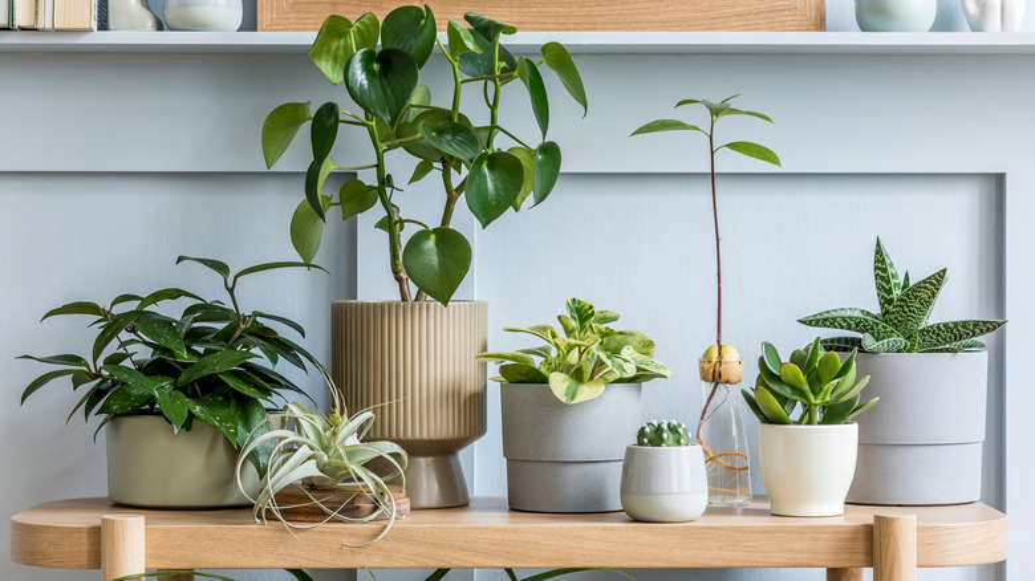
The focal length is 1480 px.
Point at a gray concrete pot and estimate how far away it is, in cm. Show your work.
Location: (921, 429)
Edges: (901, 504), (941, 353)
Apparent span = √((941 - 901)² + (504 - 353)²) = 156 px
Actual span ≈ 15.1 cm
Depth = focal length · actual span / apparent span = 1480 · 15.1 / 156 = 143.3 cm
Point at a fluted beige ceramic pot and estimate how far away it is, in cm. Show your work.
Location: (417, 384)
Edges: (385, 301), (459, 506)
Apparent span = √((459 - 385)² + (506 - 301)²) = 218 px
Actual span ≈ 20.9 cm
Depth = focal length · actual span / apparent span = 1480 · 20.9 / 218 = 141.9 cm
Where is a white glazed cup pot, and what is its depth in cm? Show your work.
Location: (807, 467)
Edges: (759, 470), (855, 463)
Apparent span = √((855 - 759)² + (470 - 463)²) = 96 px
Actual span ≈ 8.9 cm
Depth = focal length · actual span / apparent span = 1480 · 8.9 / 96 = 137.2 cm
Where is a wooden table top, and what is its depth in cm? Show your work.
Location: (496, 536)
Edges: (11, 536), (1006, 536)
Apparent span = 1006 - 11 = 995 px
Actual span ≈ 88.8 cm
Depth = focal length · actual span / apparent span = 1480 · 88.8 / 995 = 132.1 cm
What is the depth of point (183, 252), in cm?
162.6
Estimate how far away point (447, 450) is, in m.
1.450
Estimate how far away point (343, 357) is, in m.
1.445
